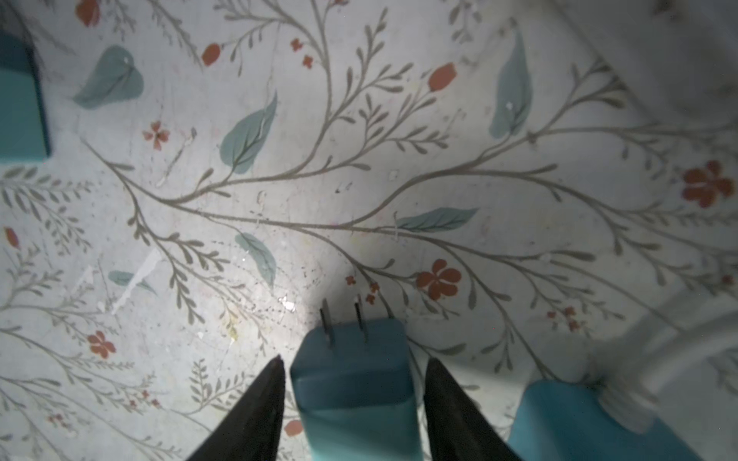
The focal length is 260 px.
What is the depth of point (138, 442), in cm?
13.5
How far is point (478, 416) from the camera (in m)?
0.067
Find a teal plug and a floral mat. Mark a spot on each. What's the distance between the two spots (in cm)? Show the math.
Teal plug: pixel (356, 383), depth ≈ 8.1 cm
Floral mat: pixel (359, 179), depth ≈ 9.8 cm
Gap in the image plane ≈ 6.3 cm
Depth gap = 9.8 − 8.1 = 1.7 cm
Distance = √(gap in the image plane² + depth gap²) = √(6.3² + 1.7²) = 6.5 cm
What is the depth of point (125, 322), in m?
0.123
